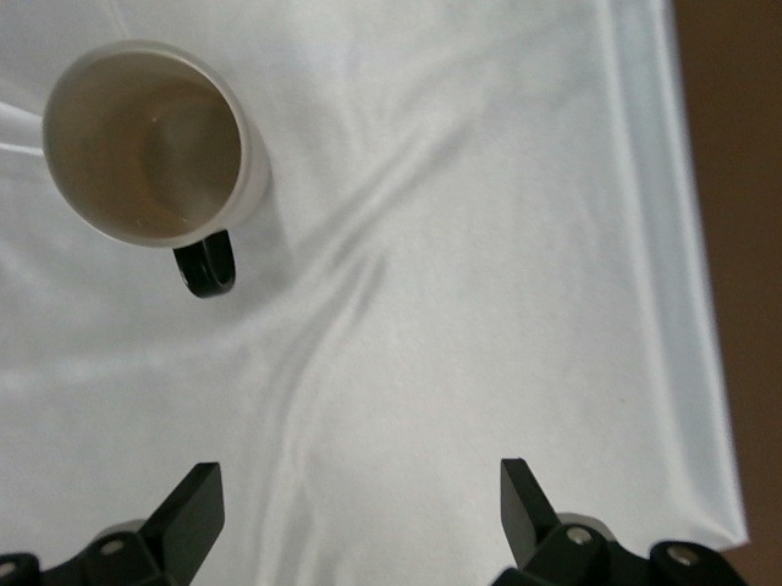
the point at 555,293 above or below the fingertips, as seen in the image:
above
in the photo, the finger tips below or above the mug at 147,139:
below
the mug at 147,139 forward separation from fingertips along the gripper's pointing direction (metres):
0.146
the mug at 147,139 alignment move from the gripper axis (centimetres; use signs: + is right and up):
(-14.1, 14.0)
